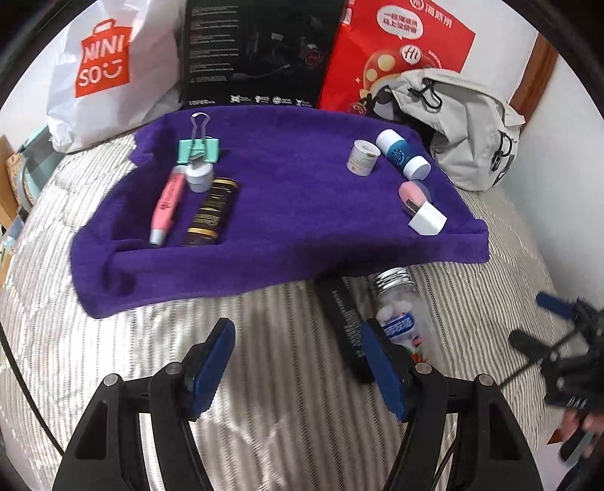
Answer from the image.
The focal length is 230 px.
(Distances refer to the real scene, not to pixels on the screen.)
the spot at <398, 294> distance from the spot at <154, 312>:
16.4 cm
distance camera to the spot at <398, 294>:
14.3 cm
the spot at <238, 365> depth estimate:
12.8 cm
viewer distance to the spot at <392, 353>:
8.2 cm
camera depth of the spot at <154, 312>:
13.3 cm
